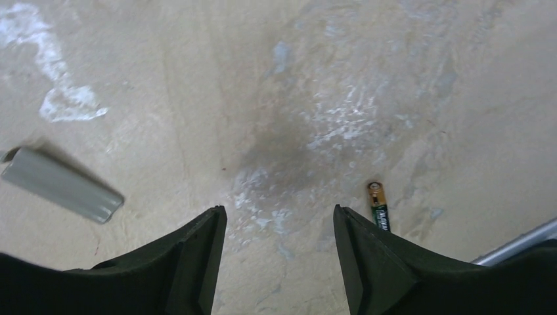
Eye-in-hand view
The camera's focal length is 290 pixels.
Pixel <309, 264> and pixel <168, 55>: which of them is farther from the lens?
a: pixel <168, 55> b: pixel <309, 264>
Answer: b
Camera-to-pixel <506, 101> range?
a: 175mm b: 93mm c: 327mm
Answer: a
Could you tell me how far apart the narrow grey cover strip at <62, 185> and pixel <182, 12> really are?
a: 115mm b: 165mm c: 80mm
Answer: a
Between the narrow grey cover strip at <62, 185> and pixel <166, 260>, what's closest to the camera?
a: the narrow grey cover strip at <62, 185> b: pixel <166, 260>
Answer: b
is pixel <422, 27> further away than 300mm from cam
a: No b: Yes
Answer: a
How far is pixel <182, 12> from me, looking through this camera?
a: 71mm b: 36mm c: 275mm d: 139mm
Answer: d
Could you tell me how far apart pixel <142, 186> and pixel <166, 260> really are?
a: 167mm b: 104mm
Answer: b
